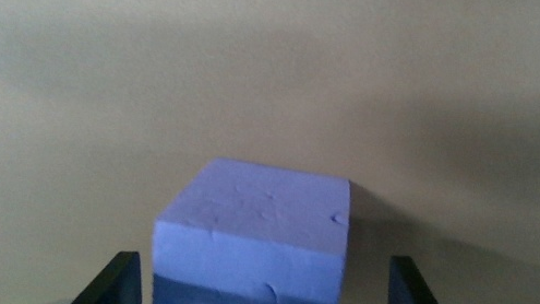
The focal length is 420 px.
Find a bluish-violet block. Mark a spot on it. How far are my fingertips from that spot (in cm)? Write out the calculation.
Where the fingertips would meet: pixel (266, 276), depth ~ 16.4 cm
Bluish-violet block: pixel (251, 240), depth ~ 12.4 cm
Ahead = object depth - fingertip depth = 12.4 - 16.4 = -4.0 cm
Right of the fingertips ~ -0.2 cm
Down from the fingertips ~ -2.6 cm
Total distance = sqrt(ahead**2 + right**2 + down**2) = sqrt((-4.0)**2 + (-0.2)**2 + (-2.6)**2) = 4.8 cm
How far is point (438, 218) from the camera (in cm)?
17.2
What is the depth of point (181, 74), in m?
0.176
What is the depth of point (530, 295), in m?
0.173
